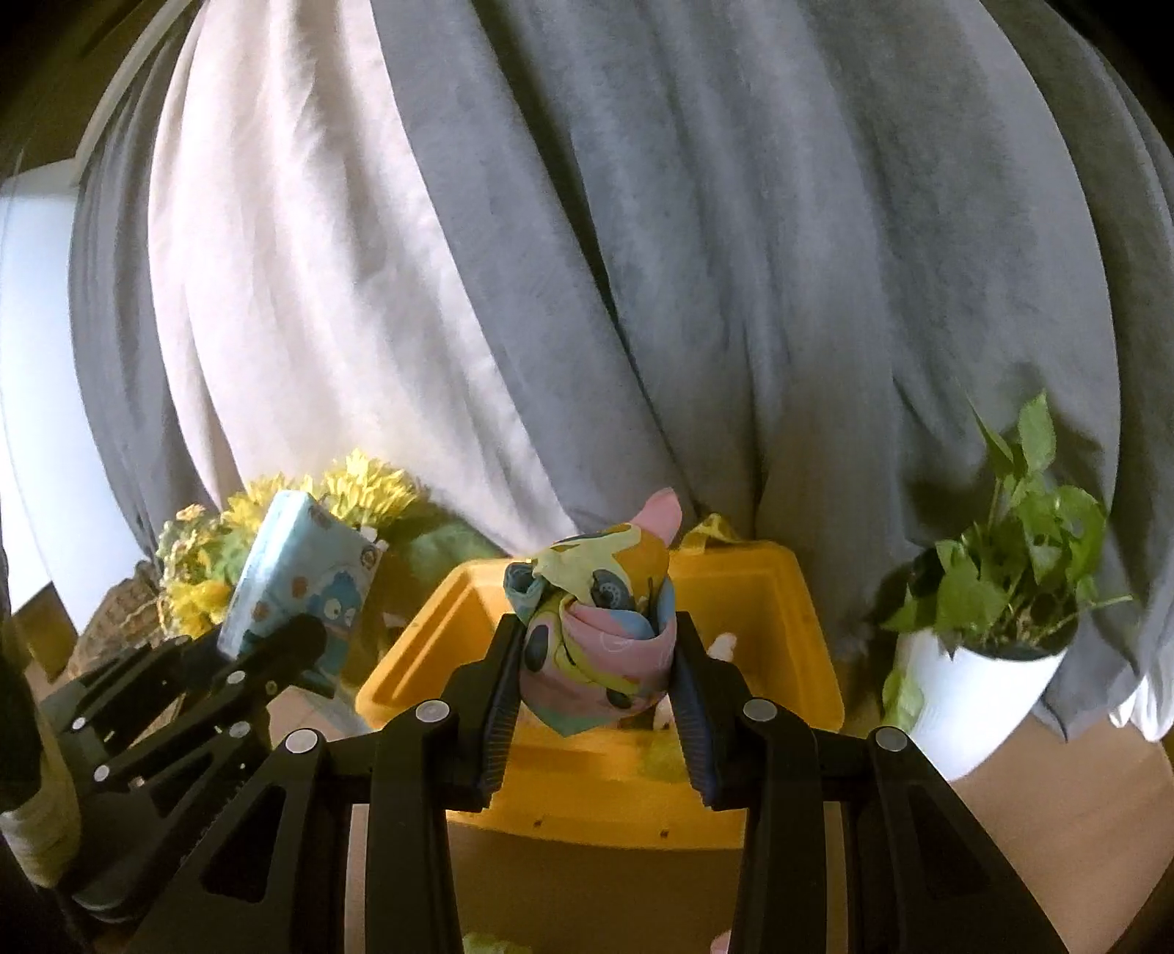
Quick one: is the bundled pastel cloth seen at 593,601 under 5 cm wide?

Yep.

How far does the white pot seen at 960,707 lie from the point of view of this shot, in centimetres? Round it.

19

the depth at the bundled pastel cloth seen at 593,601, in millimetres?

106

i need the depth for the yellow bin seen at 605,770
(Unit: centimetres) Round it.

21

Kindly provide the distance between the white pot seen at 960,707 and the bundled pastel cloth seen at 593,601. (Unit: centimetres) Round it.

26

